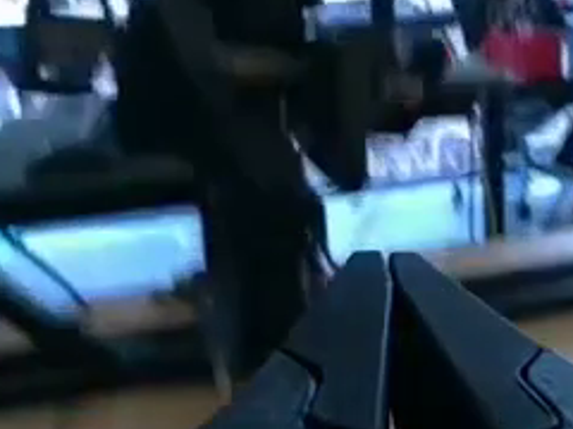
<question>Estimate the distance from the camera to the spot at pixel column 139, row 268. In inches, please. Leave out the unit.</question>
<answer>33.8</answer>
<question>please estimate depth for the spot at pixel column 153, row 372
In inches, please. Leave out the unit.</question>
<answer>24.4</answer>
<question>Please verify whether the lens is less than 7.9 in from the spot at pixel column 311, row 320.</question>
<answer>yep</answer>
